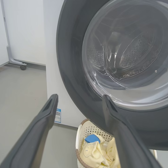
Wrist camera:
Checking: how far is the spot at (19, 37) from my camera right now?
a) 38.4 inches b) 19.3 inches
a
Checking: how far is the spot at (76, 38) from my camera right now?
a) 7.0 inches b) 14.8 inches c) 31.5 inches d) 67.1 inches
b
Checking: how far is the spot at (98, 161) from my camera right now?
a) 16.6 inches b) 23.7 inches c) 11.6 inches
a
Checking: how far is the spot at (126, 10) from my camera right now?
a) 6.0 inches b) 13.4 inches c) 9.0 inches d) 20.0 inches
b
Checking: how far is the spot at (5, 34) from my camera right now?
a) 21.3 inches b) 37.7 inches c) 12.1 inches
b
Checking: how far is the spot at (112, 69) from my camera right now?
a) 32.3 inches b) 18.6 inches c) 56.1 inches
b
